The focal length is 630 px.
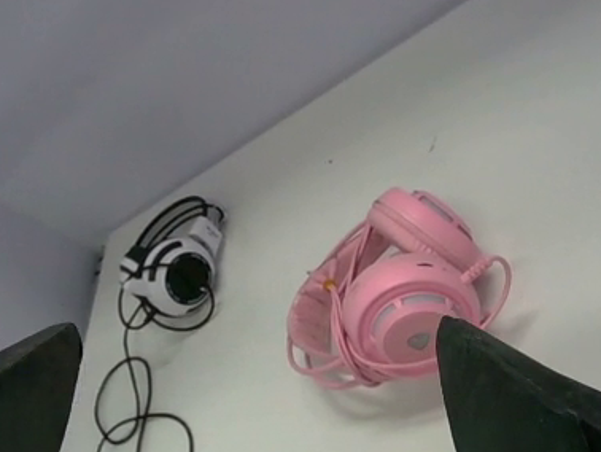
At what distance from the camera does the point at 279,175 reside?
0.836m

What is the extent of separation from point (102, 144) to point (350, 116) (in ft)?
1.291

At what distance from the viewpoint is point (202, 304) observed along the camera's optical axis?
2.643 ft

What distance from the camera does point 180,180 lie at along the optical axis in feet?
3.303

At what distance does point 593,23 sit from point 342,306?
1.185 ft

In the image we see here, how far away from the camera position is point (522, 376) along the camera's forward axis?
106 millimetres

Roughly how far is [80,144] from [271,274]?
0.404 metres

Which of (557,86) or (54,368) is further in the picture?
(557,86)

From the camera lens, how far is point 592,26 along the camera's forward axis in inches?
23.56

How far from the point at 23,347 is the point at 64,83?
0.810 m

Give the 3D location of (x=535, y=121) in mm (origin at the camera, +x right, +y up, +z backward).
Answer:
(215, 95, -588)

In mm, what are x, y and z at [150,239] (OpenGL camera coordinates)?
(-230, -21, -952)

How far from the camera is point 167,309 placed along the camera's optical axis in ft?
2.511

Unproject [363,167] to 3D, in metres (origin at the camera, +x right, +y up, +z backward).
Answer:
(0.071, 0.065, -0.724)

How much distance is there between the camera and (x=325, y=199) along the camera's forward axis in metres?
0.744

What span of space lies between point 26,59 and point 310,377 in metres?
0.565

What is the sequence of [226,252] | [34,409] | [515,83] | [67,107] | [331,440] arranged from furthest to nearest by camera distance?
[67,107], [226,252], [515,83], [331,440], [34,409]

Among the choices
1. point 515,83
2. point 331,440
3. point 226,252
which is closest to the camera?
point 331,440

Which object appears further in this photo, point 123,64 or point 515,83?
point 123,64

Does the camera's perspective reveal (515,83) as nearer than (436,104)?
Yes

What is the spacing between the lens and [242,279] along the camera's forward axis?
0.781 m

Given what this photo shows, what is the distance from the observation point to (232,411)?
0.675 meters

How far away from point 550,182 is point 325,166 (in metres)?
0.299
